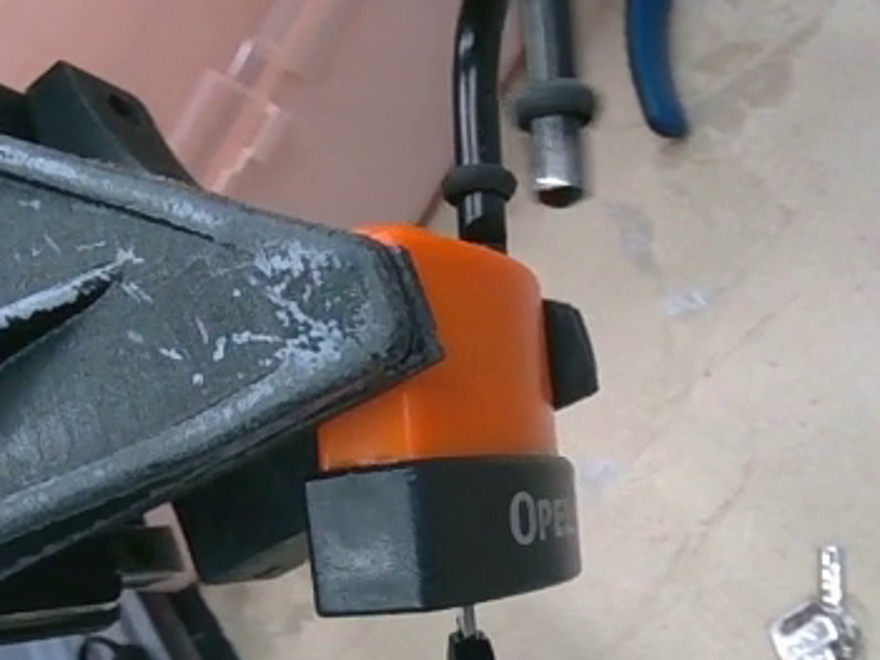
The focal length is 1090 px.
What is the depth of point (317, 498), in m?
0.12
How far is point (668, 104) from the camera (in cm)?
40.6
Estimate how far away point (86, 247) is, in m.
0.12
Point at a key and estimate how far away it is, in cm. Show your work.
Pixel: (813, 631)
Edge pixels: (776, 650), (857, 634)
Apparent span = sqrt((857 - 776)^2 + (650 - 634)^2) = 83 px
Actual span: about 2.4 cm
Depth = focal length * actual span / apparent span = 1090 * 2.4 / 83 = 31.5 cm
